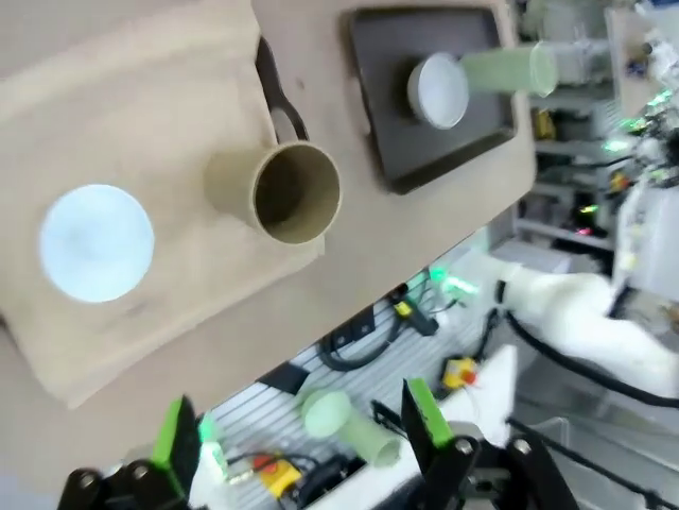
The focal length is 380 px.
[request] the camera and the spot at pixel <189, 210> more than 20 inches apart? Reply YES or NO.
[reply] NO
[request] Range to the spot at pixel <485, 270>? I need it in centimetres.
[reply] 86.9 centimetres
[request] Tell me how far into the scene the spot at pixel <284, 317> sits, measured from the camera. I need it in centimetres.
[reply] 53.5 centimetres
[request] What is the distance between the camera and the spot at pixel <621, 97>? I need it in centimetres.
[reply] 136.4 centimetres
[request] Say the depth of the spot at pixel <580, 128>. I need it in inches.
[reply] 81.4 inches
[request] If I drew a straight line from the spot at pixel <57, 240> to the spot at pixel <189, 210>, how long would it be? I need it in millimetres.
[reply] 154 millimetres
